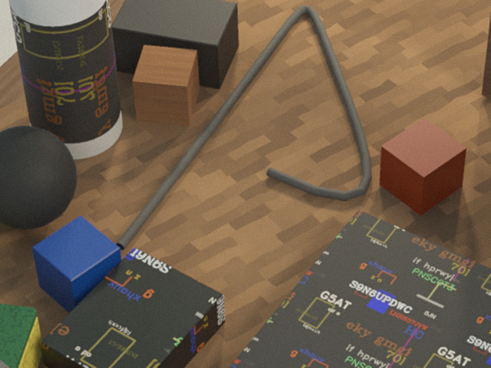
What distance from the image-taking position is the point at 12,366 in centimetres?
89.2

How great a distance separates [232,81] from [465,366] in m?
0.306

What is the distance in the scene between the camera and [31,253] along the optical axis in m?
1.005

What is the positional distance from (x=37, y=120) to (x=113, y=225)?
0.092m

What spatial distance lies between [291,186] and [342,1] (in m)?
0.196

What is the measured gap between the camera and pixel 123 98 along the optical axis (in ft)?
3.626

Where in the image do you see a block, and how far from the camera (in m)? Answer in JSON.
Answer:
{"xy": [166, 85], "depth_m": 1.059}

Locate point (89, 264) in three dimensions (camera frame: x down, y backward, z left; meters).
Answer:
(0.049, -0.946, 0.094)

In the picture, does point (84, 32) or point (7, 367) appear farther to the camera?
point (84, 32)

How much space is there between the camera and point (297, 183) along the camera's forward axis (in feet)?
3.396

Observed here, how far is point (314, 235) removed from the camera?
3.313 feet

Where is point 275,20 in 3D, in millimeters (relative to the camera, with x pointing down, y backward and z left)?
(-122, -1161, -23)

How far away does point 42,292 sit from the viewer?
0.982m

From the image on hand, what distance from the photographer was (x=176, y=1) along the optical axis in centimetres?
111.3

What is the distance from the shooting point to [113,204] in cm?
103.4

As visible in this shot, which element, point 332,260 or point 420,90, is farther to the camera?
point 420,90

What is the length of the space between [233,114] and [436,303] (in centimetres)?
22.8

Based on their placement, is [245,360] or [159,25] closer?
[245,360]
